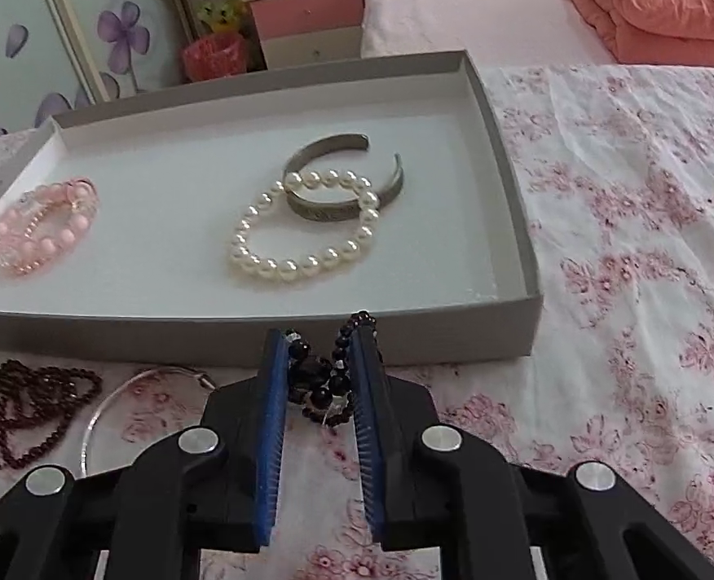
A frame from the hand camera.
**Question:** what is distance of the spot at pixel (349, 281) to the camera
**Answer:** About 21.7 centimetres.

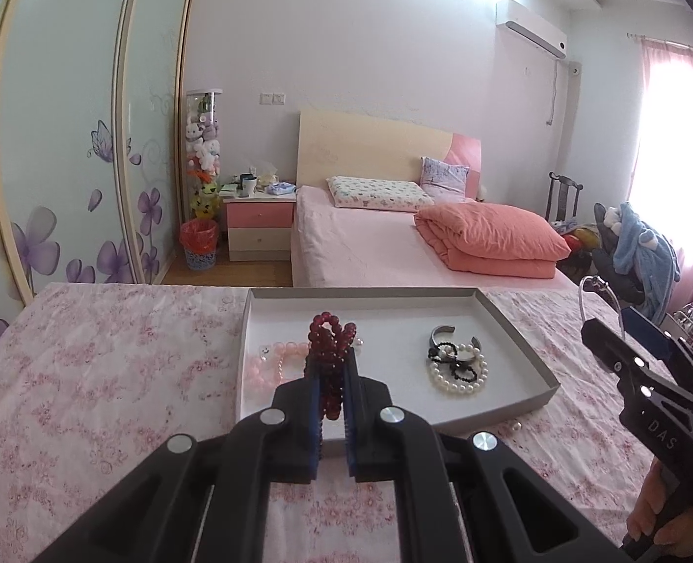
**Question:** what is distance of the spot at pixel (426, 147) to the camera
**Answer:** About 208.3 centimetres.

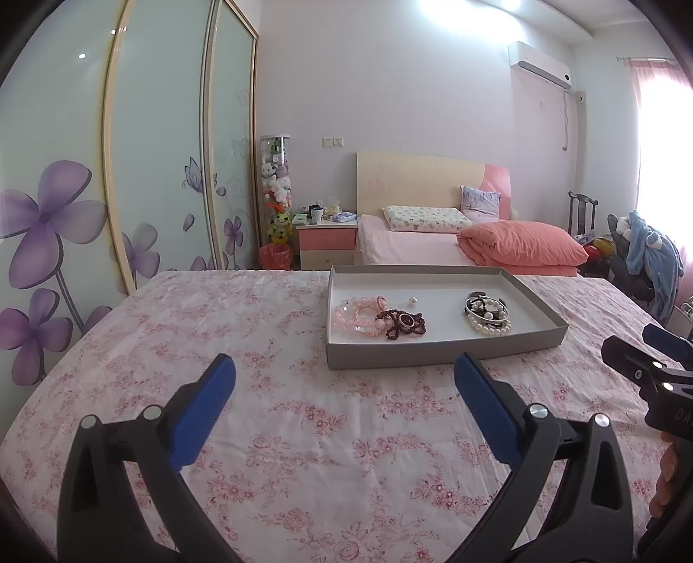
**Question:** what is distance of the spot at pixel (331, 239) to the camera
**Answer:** About 199.7 centimetres.

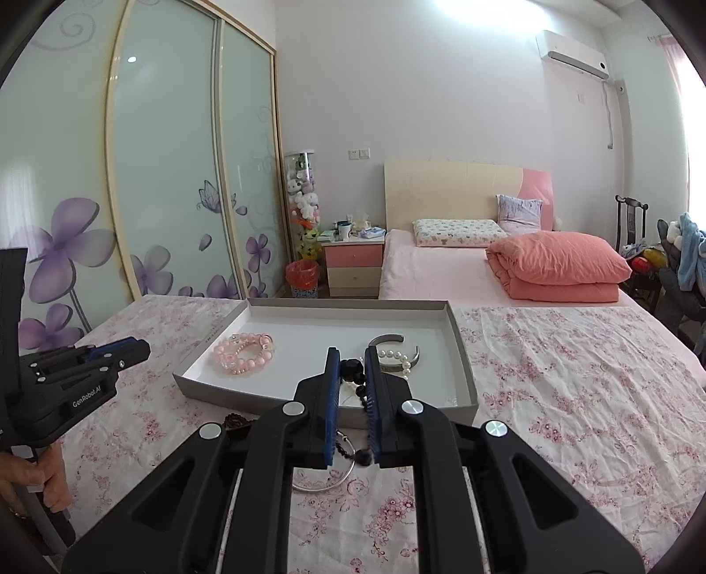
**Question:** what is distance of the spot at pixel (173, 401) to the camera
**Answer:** About 25.5 centimetres.

